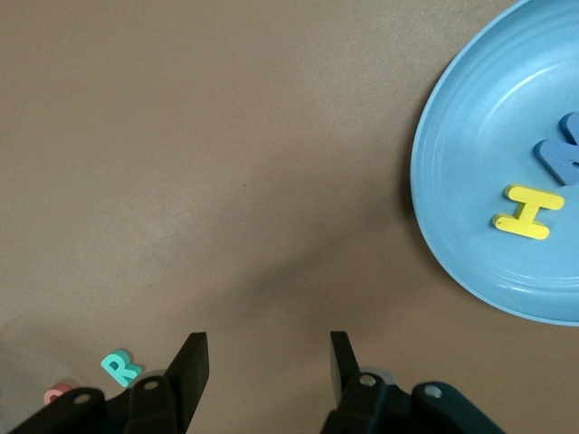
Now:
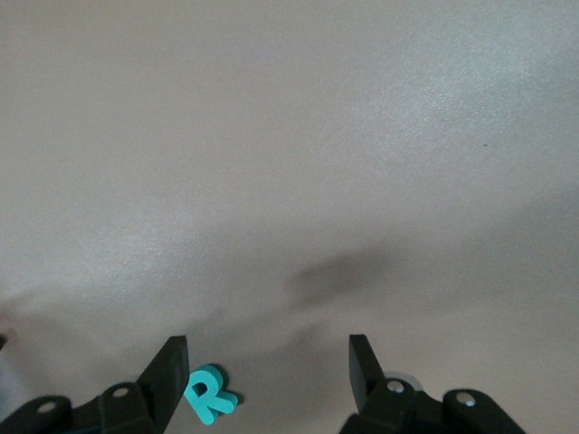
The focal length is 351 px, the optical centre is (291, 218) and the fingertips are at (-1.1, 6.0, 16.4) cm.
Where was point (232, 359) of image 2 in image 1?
[131, 343]
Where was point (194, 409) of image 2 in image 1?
[115, 378]
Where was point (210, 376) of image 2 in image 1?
[118, 356]
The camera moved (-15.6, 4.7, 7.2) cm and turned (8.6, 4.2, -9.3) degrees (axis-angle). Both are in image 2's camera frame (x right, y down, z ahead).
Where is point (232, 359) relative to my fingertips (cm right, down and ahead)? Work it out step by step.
In image 1: (131, 343)
Lens distortion: small
With the camera's turn undone = (131, 343) rotated by (-8.6, -4.2, 9.3) degrees = (62, 379)
Shift in x = 62 - 232 = -170 px
Pixels from centre = 62 - 291 = -229 px
Depth = (focal length * move right - pixels from centre * move ahead) / shift = (351 * (-15.6) - (-229) * 7.2) / (-170) = (-5475.6 - (-1648.8)) / (-170) = -3826.8 / (-170) = 22.5 cm
Right of the camera = (x - centre x) * depth / focal length = (232 - 291) * 22.5 / 351 = -3.8 cm
Down from the camera = (y - centre y) * depth / focal length = (359 - 218) * 22.5 / 351 = 9.0 cm
Offset = (right, down, depth) - fingertips = (-3.8, 9.0, 22.5) - (-1.1, 6.0, 16.4) = (-2.7, 3.0, 6.1) cm
If I closed now, would that point be between the fingertips? no
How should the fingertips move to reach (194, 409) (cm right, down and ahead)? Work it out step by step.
In image 1: (115, 378)
Lens distortion: small
With the camera's turn undone = (115, 378) rotated by (-8.6, -4.2, 9.3) degrees = (34, 418)
Shift in x = 34 - 194 = -160 px
Pixels from centre = 34 - 291 = -257 px
Depth = (focal length * move right - pixels from centre * move ahead) / shift = (351 * (-15.6) - (-257) * 7.2) / (-160) = (-5475.6 - (-1850.4)) / (-160) = -3625.2 / (-160) = 22.7 cm
Right of the camera = (x - centre x) * depth / focal length = (194 - 291) * 22.7 / 351 = -6.3 cm
Down from the camera = (y - centre y) * depth / focal length = (409 - 218) * 22.7 / 351 = 12.4 cm
Offset = (right, down, depth) - fingertips = (-6.3, 12.4, 22.7) - (-1.1, 6.0, 16.4) = (-5.2, 6.4, 6.3) cm
If I closed now, would that point be between the fingertips? no
